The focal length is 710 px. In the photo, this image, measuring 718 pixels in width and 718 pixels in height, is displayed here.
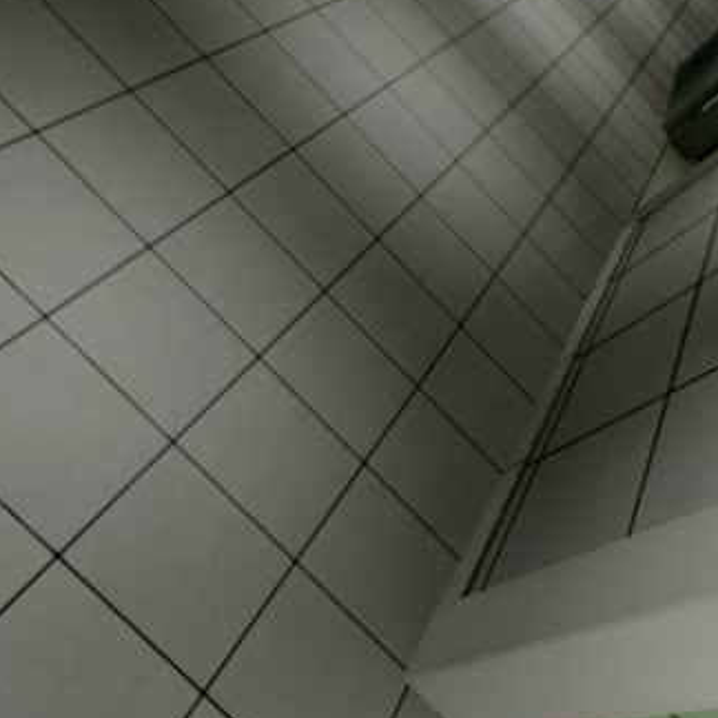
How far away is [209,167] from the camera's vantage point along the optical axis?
2.73 metres

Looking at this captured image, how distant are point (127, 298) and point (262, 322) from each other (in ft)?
1.62

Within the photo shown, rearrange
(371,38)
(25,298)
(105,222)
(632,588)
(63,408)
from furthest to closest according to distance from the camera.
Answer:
(371,38) > (105,222) > (25,298) > (63,408) > (632,588)

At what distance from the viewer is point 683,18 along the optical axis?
27.9 ft

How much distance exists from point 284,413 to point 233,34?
1858 mm

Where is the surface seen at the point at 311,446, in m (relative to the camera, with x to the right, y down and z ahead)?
(-0.16, 0.29, 2.30)

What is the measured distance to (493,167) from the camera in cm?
418

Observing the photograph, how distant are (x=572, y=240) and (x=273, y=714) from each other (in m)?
3.29

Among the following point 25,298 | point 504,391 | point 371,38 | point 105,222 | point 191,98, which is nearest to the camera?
point 25,298

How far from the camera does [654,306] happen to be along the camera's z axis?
3256 millimetres

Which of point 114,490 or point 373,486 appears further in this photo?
point 373,486

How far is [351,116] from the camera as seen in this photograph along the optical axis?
11.7 ft

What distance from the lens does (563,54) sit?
19.0ft

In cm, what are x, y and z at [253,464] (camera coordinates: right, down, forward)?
(-32, 32, 211)

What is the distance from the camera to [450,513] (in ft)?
8.36

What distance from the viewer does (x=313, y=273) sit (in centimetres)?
278

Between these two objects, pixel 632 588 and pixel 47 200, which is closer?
pixel 632 588

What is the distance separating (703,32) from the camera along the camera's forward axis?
8.74m

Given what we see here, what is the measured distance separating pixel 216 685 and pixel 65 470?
68 centimetres

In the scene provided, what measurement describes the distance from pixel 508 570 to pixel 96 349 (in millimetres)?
1395

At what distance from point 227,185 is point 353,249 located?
1.88 feet

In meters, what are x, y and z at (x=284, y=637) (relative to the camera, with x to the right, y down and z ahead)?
(-0.20, 0.77, 1.85)

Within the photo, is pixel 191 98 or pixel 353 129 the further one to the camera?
pixel 353 129
